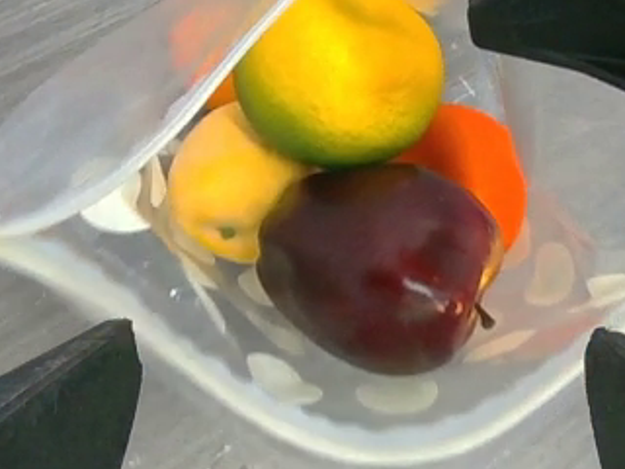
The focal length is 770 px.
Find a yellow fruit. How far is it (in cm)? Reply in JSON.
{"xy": [342, 83], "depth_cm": 25.3}
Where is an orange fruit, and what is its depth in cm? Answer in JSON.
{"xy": [463, 147], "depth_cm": 31.3}
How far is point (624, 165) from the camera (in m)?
0.426
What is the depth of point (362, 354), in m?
0.257
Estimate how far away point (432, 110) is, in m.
0.277
